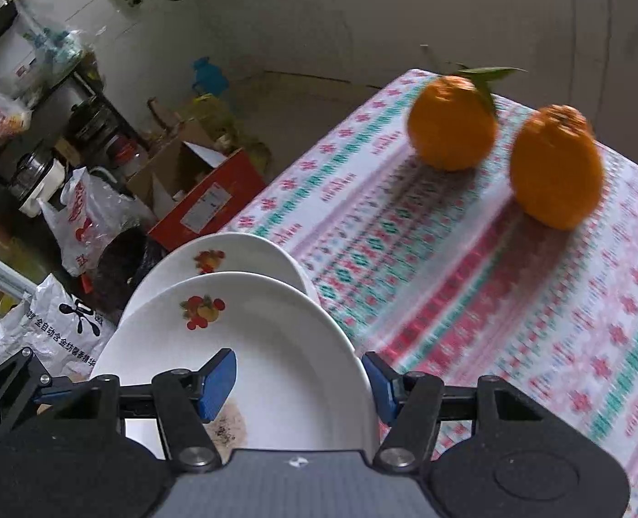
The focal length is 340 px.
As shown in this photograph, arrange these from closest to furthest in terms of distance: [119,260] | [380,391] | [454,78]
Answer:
1. [380,391]
2. [454,78]
3. [119,260]

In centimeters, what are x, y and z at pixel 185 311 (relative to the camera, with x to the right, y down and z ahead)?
(-7.2, 2.8, 17.3)

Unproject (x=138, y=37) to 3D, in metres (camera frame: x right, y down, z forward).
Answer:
(-0.801, -1.041, 1.150)

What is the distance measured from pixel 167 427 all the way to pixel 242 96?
1.803 meters

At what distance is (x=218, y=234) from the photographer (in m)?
0.267

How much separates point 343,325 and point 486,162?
19.1 centimetres

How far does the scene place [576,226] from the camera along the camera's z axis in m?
0.200

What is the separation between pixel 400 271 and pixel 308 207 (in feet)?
0.349

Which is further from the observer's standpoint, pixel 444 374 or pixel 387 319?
pixel 387 319

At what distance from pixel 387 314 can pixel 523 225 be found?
130mm

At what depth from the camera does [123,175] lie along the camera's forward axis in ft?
4.050

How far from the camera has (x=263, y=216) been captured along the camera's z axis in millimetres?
319

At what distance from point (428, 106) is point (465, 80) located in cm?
4.0

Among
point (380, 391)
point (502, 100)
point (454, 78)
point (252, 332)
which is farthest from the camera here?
point (502, 100)

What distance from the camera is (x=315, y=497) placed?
0.045m

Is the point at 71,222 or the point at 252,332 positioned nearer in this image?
the point at 252,332

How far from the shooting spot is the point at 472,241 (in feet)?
0.780

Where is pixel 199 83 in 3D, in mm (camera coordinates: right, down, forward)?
(-539, -825, 1362)

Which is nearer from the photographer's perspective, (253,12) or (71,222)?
(71,222)

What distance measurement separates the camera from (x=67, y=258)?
1.029 metres

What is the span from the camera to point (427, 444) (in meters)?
0.062

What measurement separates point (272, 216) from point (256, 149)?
3.230 feet

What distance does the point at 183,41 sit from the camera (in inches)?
51.13
